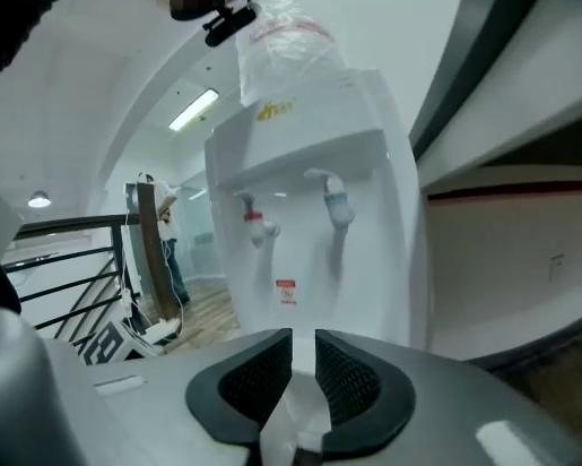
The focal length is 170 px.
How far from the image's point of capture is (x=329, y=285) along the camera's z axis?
0.761 feet

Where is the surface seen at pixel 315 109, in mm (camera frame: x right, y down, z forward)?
(28, -151, 182)

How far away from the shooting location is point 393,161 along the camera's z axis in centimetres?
15.8

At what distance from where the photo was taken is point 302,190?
0.236 meters

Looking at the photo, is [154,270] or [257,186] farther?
[154,270]

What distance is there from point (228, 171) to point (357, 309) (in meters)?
0.277

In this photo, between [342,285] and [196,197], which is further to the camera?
[196,197]

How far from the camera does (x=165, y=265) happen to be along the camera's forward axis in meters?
1.250

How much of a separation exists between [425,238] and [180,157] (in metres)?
4.533

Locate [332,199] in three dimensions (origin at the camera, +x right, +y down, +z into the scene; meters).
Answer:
(0.042, -0.034, 0.166)

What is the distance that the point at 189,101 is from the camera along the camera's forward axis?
2395 mm

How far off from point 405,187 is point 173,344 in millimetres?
1573

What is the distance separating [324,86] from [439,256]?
448mm

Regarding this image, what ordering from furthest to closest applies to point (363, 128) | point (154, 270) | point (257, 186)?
1. point (154, 270)
2. point (257, 186)
3. point (363, 128)

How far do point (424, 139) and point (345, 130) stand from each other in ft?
0.333

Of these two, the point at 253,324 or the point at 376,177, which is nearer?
the point at 376,177

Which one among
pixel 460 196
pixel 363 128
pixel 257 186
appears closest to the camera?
pixel 363 128

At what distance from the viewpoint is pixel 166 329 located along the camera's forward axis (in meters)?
1.044

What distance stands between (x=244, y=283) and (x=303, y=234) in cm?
12.9

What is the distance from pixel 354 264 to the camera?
215mm

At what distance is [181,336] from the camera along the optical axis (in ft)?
3.702

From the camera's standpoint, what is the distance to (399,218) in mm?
166

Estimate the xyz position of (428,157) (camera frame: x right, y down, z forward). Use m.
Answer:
(0.186, -0.107, 0.183)
